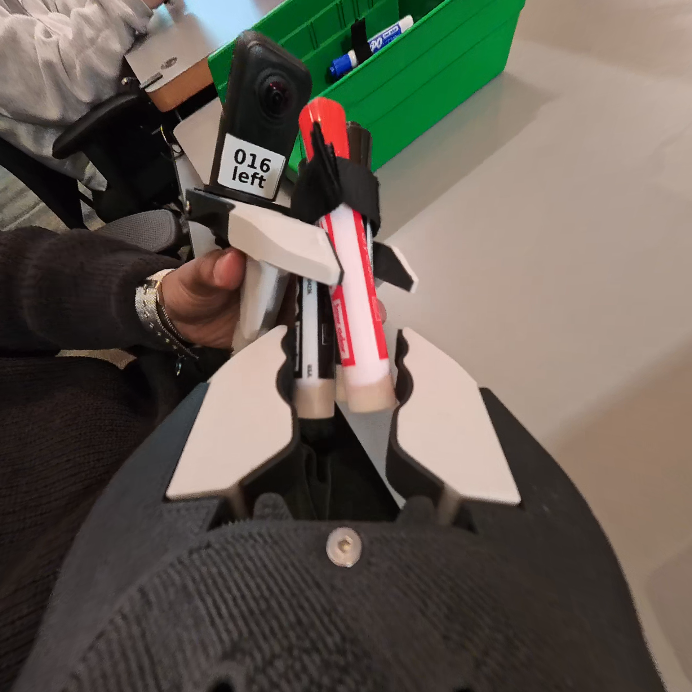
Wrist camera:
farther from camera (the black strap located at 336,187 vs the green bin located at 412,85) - the green bin
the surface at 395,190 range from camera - 31.5 centimetres
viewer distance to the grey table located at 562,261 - 23.3 centimetres
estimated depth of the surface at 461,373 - 9.9 centimetres
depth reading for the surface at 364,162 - 12.4 centimetres
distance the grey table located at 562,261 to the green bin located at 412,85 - 22.1 centimetres
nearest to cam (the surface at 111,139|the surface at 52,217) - the surface at 111,139
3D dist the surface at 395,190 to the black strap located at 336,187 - 24.0 centimetres
